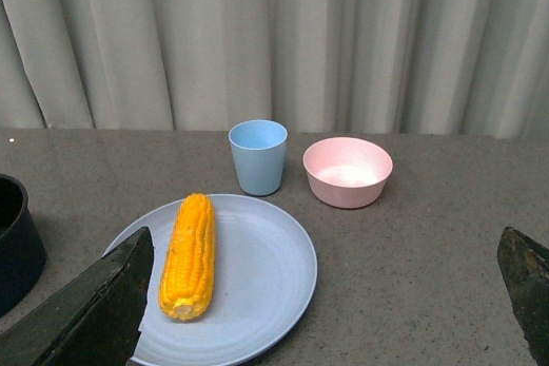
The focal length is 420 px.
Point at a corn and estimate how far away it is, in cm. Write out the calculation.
Location: (188, 281)
Edge pixels: (168, 253), (214, 260)
Apparent span = sqrt((214 - 168)^2 + (260 - 253)^2) = 47 px
Actual span: about 4.6 cm
Distance from the camera = focal length * actual span / apparent span = 420 * 4.6 / 47 = 41.1 cm
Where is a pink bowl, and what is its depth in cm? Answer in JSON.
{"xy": [349, 170], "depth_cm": 61.3}
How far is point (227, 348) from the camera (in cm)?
37.3
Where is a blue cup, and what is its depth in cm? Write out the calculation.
Location: (257, 140)
Edge pixels: (233, 158), (283, 158)
Apparent span = 283 - 233 = 50 px
Actual span: about 6.5 cm
Distance from the camera = focal length * actual span / apparent span = 420 * 6.5 / 50 = 54.6 cm
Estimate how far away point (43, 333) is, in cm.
6.6
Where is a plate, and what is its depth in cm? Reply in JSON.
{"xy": [267, 262], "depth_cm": 46.1}
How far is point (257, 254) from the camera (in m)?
0.47
